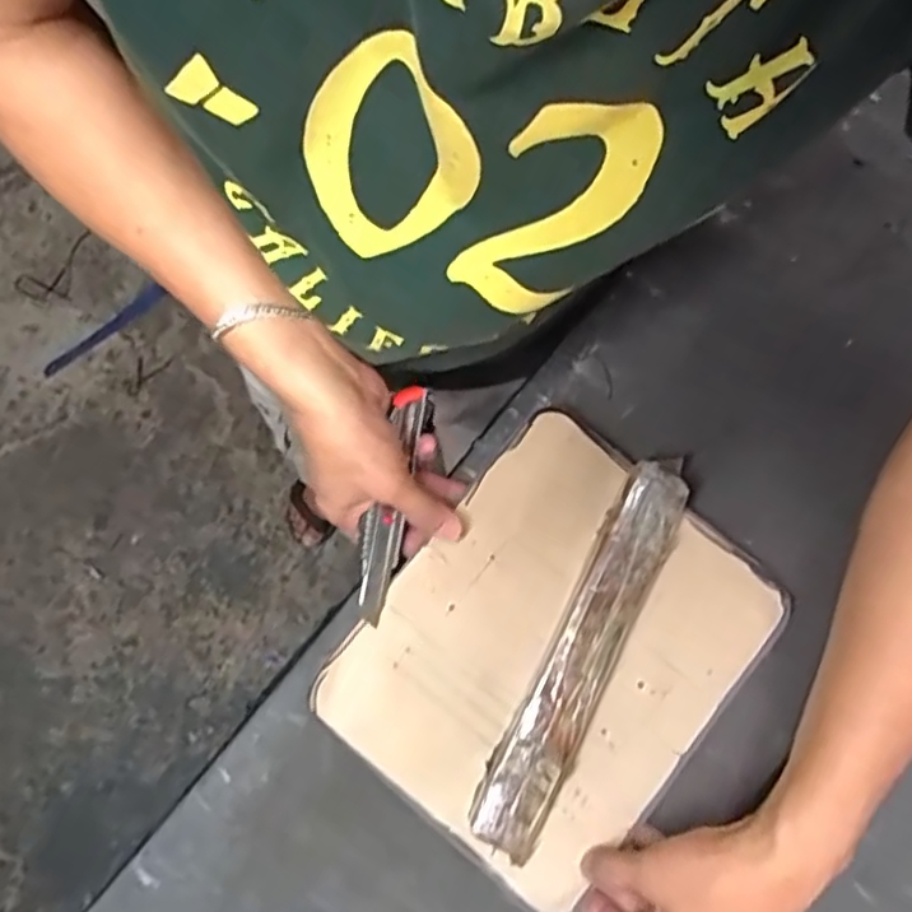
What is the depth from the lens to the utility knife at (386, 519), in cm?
49.7
